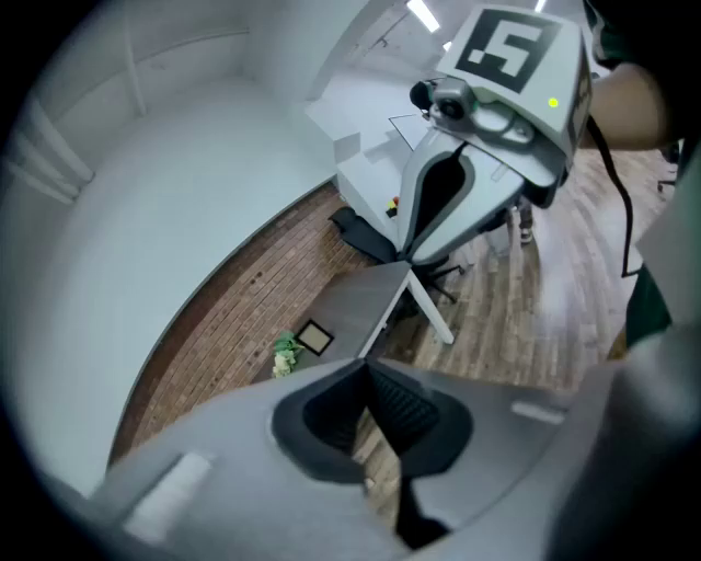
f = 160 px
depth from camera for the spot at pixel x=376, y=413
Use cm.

Looks like 9.1 cm.

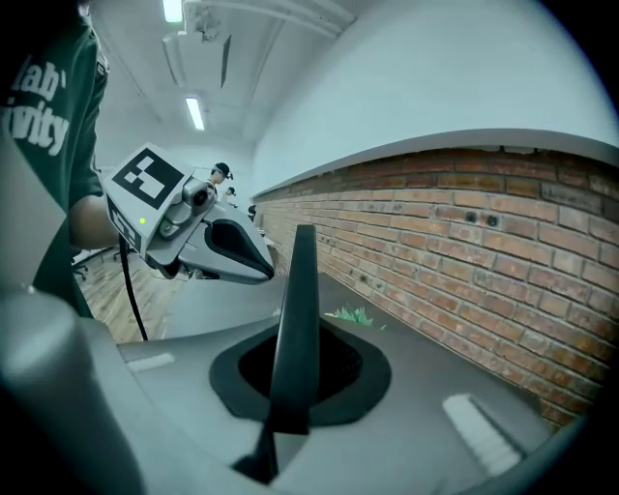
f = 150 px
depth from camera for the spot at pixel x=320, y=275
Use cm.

Looks like 94.7 cm.

